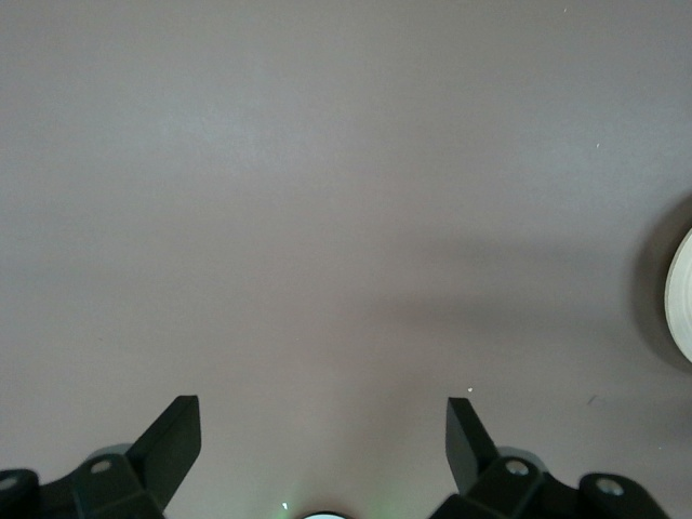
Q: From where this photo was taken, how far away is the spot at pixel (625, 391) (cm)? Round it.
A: 64
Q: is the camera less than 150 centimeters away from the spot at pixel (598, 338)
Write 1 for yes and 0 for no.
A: 1
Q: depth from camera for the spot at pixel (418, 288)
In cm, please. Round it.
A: 61
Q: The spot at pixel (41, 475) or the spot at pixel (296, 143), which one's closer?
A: spot at pixel (296, 143)
